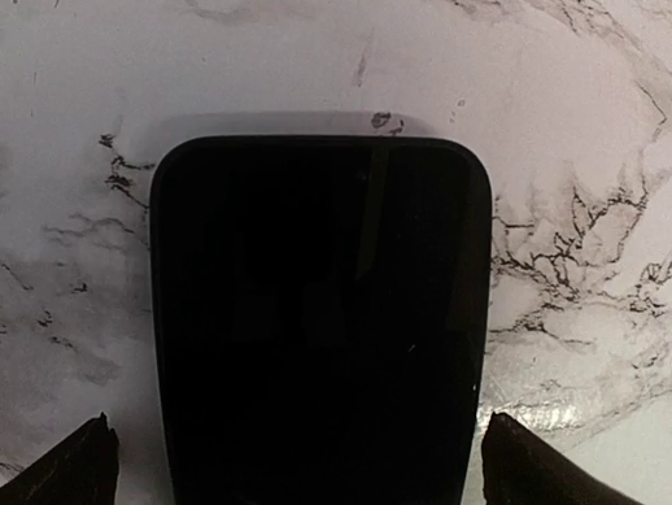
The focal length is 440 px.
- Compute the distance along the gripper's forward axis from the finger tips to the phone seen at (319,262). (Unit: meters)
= 0.014
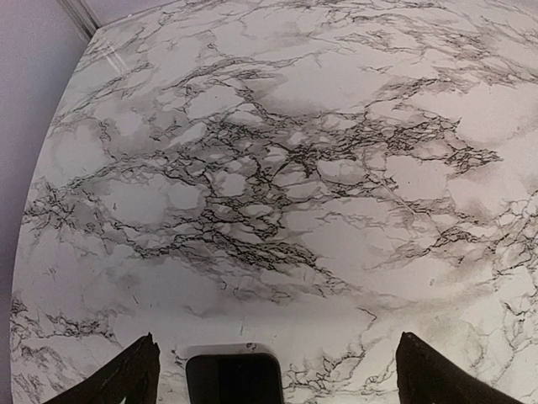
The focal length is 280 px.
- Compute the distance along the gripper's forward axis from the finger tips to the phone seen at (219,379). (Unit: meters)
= 0.048
